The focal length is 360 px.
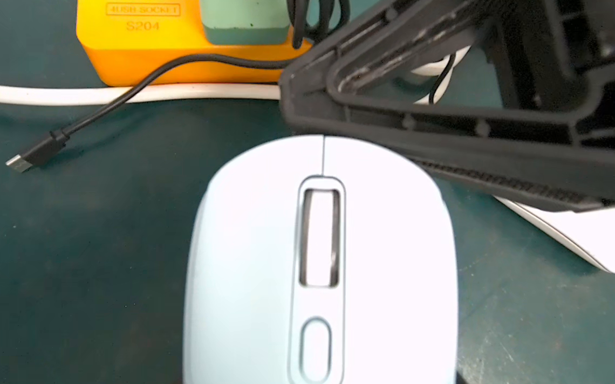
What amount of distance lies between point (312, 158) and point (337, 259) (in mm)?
21

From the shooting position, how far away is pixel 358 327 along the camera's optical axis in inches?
2.77

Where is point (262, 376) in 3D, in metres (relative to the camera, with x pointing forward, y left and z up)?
(0.069, 0.008, -0.032)

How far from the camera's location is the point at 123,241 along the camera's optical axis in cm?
17.1

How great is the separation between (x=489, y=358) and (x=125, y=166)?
0.20 meters

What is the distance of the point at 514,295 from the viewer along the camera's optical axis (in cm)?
19.8

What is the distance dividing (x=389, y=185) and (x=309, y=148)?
0.74 inches

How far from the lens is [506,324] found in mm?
193

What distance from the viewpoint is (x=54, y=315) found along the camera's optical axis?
0.16 metres

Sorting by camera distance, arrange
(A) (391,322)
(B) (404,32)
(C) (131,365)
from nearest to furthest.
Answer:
(A) (391,322)
(B) (404,32)
(C) (131,365)

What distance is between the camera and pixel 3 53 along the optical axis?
0.599 ft

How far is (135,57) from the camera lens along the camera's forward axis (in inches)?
6.63

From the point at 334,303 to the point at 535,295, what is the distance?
0.18 meters

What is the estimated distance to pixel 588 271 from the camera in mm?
210

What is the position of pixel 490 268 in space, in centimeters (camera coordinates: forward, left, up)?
(20.0, -10.1, -3.9)

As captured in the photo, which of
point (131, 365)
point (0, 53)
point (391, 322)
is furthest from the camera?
point (0, 53)

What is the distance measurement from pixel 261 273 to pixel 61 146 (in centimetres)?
14.8

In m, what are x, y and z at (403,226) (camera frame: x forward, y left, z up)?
(0.075, -0.020, -0.007)

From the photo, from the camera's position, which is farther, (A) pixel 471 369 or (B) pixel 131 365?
(A) pixel 471 369

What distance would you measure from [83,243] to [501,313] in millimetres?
211

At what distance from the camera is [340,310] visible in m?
0.07

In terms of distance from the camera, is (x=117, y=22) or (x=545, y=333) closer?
(x=117, y=22)

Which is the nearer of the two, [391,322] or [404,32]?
[391,322]
